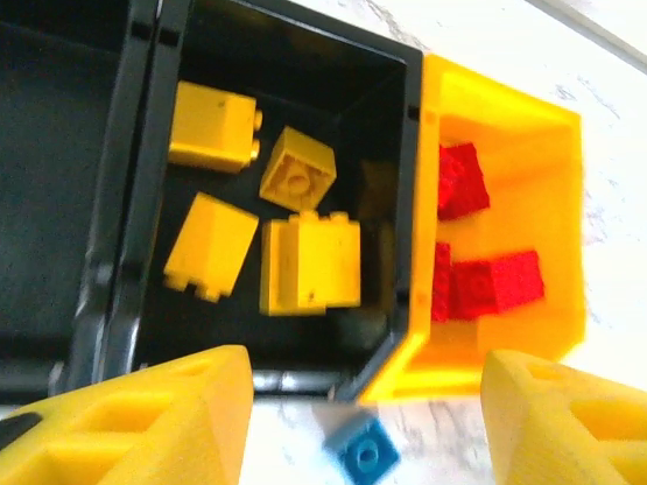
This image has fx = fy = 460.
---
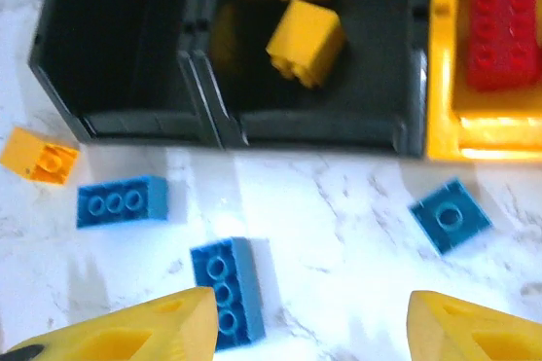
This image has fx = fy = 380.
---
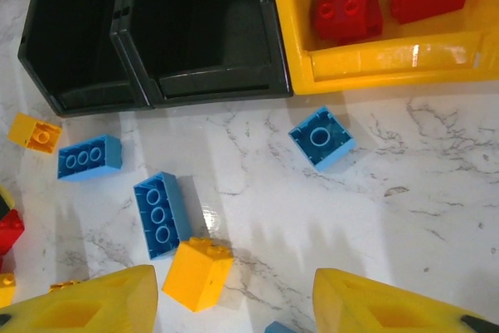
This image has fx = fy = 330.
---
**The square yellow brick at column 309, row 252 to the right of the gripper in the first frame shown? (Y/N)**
N.

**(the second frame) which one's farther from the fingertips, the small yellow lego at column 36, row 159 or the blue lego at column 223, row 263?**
small yellow lego

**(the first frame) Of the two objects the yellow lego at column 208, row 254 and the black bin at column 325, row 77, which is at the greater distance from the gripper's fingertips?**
black bin

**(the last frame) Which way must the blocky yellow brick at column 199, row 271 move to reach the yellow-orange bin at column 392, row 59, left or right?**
right

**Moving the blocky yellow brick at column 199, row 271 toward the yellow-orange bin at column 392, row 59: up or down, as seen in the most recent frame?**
up

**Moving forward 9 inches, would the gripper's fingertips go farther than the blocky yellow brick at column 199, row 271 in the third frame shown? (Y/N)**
Y.

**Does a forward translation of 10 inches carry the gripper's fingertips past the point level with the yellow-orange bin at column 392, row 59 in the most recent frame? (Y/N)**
Y.

